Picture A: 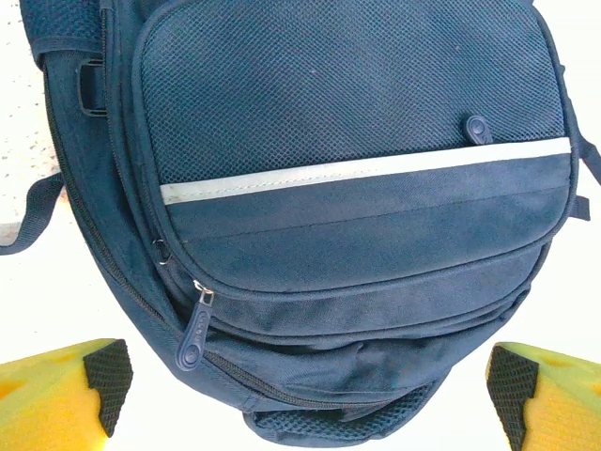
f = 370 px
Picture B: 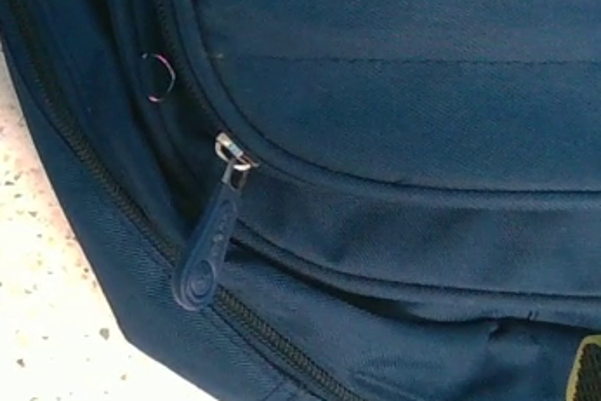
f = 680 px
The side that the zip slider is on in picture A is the left.
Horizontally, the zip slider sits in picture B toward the left.
